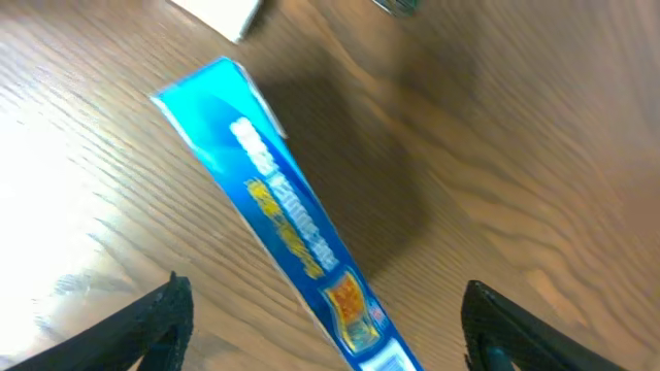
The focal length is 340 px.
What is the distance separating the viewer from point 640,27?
0.290m

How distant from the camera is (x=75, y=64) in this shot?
6.60 inches

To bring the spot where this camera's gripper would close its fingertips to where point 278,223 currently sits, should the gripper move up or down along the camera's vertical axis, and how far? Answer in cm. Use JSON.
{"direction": "up", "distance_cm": 2.2}

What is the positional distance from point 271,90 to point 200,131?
0.109m

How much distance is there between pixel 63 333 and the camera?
0.613 feet

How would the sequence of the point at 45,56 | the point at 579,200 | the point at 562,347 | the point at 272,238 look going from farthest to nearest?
the point at 579,200, the point at 45,56, the point at 272,238, the point at 562,347

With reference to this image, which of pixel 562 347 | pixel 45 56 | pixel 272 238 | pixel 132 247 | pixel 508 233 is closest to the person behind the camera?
pixel 562 347

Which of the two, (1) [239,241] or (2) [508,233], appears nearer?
(1) [239,241]

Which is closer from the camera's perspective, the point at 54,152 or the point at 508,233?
the point at 54,152

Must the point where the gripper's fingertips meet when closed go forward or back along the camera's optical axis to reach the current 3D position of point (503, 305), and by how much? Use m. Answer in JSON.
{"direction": "back", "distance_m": 0.018}

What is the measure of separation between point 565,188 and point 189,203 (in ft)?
1.016

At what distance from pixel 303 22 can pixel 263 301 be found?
178mm

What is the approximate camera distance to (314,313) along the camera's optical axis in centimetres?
12.4

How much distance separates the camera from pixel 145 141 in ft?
0.602

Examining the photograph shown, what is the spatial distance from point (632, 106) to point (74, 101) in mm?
433

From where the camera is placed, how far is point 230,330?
21.8cm

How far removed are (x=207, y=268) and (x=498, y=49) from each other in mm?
256

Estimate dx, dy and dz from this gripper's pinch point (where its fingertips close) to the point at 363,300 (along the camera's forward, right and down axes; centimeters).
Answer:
(3.1, 1.4, 0.9)

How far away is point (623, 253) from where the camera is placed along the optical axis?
0.338 meters

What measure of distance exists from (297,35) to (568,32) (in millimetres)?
224

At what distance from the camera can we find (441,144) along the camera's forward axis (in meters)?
0.245

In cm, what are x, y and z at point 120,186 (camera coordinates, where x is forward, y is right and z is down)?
(18.3, -11.4, 0.1)

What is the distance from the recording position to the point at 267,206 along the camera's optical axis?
10.8cm

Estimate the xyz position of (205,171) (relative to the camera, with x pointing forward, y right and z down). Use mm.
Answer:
(196, -71, -7)

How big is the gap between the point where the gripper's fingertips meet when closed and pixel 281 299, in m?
0.141

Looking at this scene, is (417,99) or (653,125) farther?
(653,125)

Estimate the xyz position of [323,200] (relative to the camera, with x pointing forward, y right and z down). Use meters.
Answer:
(0.223, -0.002, 0.011)
